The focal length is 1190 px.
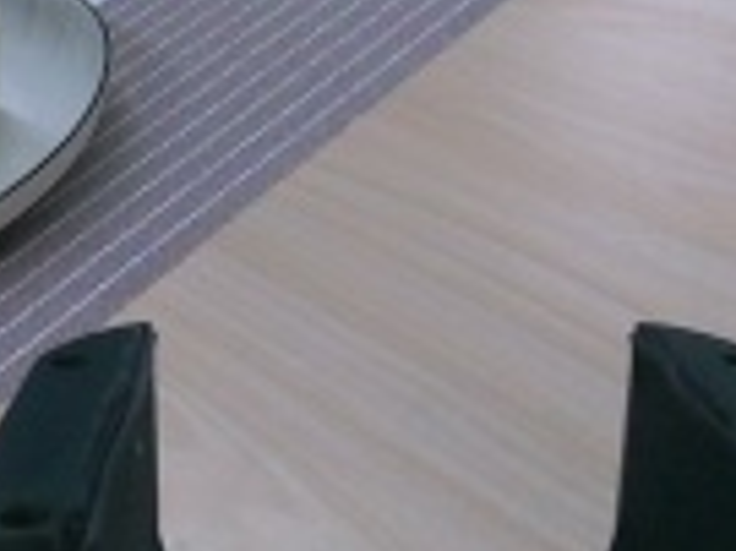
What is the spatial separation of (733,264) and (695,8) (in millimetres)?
135

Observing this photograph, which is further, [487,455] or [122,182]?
[122,182]

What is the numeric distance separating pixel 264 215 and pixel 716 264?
0.143 m

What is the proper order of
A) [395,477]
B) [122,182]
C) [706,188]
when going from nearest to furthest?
[395,477] → [706,188] → [122,182]

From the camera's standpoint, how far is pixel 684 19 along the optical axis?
0.446m

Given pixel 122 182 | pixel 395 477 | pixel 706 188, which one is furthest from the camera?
pixel 122 182

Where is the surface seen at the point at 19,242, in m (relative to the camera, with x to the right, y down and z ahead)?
(-0.120, -0.011, 0.400)

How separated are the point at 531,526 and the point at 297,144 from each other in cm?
17.7

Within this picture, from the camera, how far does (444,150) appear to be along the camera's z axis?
408 mm

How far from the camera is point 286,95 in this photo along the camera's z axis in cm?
44.2

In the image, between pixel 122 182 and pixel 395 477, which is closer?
pixel 395 477

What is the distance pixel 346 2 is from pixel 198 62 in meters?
0.065

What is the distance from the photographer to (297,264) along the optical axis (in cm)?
37.5

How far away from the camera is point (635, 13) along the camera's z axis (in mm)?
452

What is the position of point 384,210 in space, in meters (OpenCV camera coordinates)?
(0.005, -0.021, 0.390)

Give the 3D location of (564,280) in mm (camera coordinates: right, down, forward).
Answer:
(57, 2, 357)

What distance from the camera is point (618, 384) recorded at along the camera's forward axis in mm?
326

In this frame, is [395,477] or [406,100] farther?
[406,100]

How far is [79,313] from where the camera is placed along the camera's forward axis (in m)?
0.371

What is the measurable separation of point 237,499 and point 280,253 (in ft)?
0.313

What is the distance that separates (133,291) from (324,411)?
0.084 metres

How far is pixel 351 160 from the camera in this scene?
16.10 inches

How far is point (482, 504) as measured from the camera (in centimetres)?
30.2
